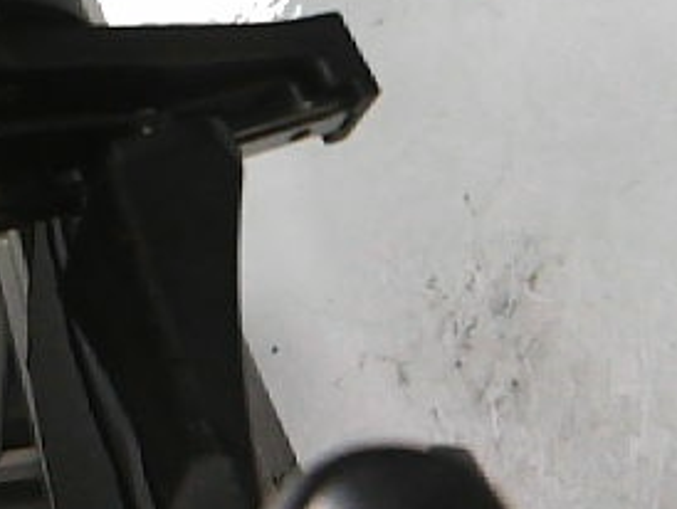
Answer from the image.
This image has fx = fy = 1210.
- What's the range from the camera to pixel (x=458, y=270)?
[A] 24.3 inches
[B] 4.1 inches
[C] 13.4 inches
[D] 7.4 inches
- C
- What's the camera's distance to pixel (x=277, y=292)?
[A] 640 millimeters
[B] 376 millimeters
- B
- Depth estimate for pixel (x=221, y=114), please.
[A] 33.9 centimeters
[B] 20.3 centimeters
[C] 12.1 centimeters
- B
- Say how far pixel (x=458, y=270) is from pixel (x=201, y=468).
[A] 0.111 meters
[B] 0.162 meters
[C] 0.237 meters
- C
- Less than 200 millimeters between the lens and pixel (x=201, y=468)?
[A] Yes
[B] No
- A
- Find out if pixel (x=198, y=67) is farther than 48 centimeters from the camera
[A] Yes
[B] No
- B
